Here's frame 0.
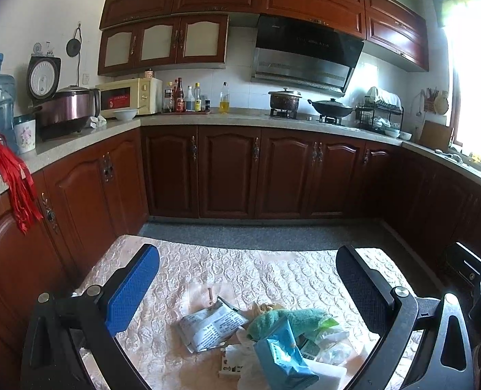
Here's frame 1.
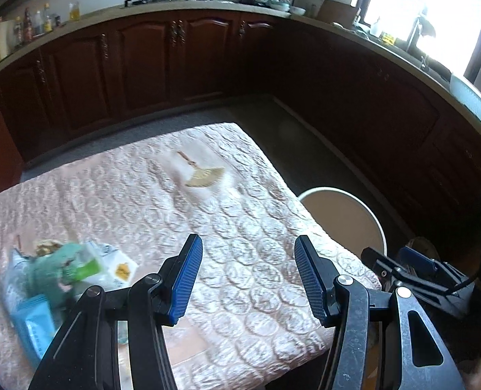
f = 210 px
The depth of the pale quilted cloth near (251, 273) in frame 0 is 48.1 centimetres.
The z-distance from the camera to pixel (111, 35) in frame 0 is 111.2 centimetres.
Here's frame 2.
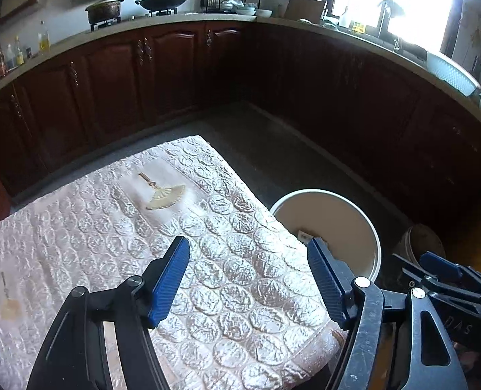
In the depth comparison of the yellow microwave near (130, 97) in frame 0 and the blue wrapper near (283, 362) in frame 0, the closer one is the blue wrapper.
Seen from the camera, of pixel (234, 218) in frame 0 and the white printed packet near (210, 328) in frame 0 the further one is pixel (234, 218) in frame 0.
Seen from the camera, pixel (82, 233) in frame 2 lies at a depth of 26.5 centimetres.
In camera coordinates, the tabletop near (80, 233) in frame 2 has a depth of 26.3 centimetres.
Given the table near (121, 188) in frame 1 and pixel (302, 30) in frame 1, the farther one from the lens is pixel (302, 30) in frame 1.
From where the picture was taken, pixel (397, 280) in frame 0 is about 41.4 centimetres away.
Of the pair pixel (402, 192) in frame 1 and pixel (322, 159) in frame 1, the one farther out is pixel (322, 159) in frame 1.
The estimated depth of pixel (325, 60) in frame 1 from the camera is 105.9 centimetres.
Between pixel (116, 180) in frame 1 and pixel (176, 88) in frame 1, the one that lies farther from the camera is pixel (176, 88) in frame 1.
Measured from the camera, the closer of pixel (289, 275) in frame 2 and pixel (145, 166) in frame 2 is pixel (289, 275) in frame 2.
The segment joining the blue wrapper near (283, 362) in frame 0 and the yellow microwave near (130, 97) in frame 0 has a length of 166.2 centimetres.
